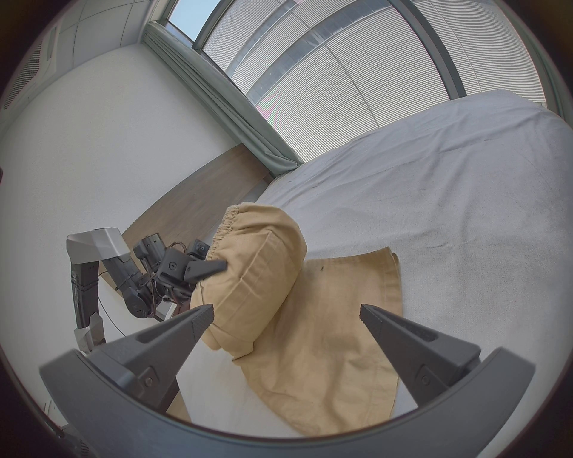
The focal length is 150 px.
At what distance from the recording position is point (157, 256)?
0.216m

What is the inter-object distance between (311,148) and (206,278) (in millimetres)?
1259

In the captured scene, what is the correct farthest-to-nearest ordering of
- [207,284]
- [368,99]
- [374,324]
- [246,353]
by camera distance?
1. [368,99]
2. [246,353]
3. [207,284]
4. [374,324]

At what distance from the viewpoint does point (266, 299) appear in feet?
0.578

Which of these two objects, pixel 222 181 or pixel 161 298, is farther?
pixel 222 181

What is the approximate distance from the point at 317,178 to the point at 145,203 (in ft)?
3.416

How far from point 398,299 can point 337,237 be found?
188 mm

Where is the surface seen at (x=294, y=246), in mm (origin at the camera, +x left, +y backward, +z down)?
(-12, -210, 24)

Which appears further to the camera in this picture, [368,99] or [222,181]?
[222,181]

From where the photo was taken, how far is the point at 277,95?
0.951 m

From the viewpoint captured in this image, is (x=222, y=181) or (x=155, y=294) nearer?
(x=155, y=294)

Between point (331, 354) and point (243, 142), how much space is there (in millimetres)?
1419

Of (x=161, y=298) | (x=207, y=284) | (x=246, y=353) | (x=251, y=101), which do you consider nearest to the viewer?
(x=207, y=284)

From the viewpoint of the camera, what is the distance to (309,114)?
38.40 inches

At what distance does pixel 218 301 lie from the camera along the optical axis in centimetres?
14.8

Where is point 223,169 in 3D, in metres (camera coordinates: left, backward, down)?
(0.494, -1.134, -0.477)

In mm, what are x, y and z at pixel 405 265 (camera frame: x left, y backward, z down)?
(-172, -184, 51)

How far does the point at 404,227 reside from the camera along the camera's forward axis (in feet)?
0.750

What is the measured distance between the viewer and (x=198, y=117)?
1.058 meters

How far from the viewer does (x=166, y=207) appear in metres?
0.834

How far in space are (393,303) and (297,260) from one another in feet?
0.466

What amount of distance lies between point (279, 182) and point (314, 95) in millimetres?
697

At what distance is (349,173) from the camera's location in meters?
0.526
